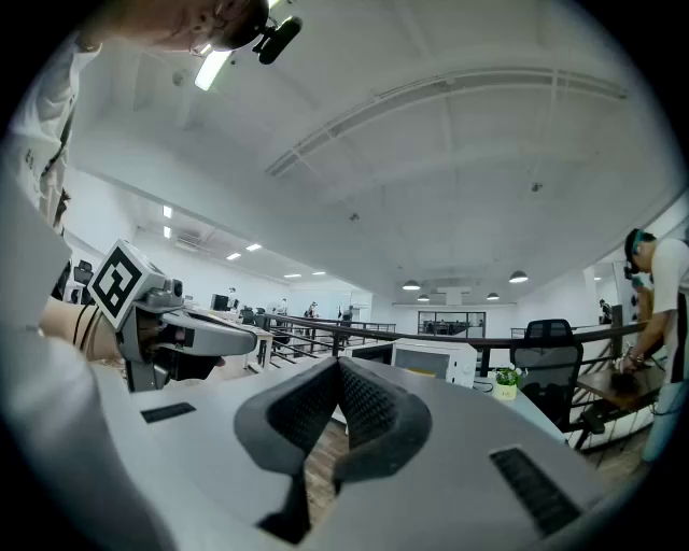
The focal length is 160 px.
depth to the microwave - 2.6 feet
